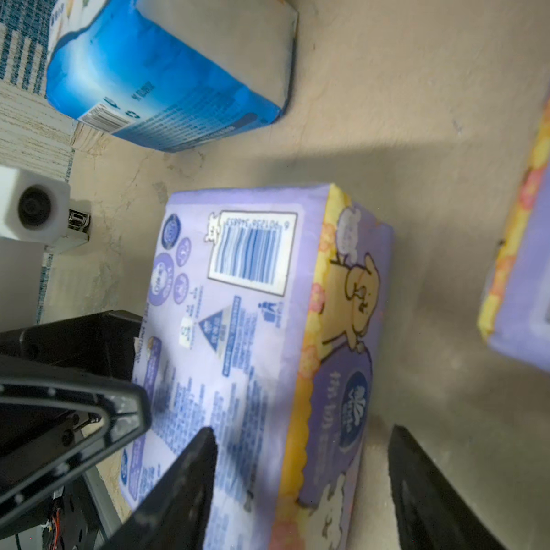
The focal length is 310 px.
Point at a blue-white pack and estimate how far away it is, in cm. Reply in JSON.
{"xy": [171, 73], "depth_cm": 14.3}
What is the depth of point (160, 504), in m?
0.065
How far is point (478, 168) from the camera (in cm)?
11.6
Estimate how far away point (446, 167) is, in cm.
12.3
